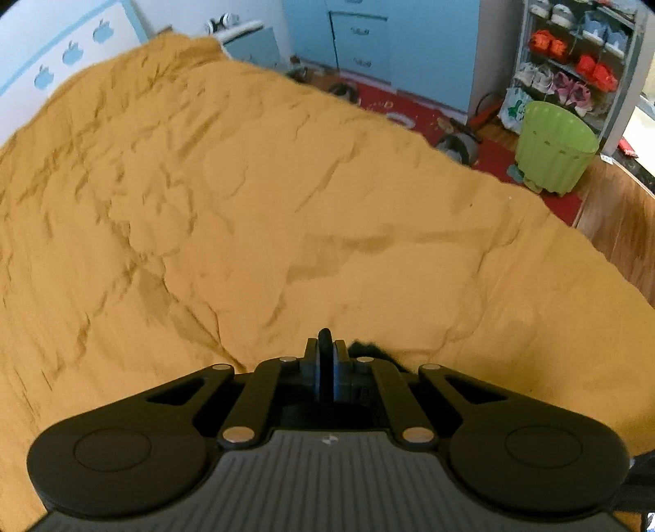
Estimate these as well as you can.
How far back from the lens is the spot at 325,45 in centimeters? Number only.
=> 148.7
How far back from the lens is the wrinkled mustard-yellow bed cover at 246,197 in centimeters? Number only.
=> 37.3
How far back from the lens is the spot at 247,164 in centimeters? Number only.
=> 41.2
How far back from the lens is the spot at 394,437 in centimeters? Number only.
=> 5.8
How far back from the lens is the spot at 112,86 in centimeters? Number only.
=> 67.9
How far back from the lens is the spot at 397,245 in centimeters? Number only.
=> 29.5
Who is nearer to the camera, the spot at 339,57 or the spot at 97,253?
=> spot at 97,253
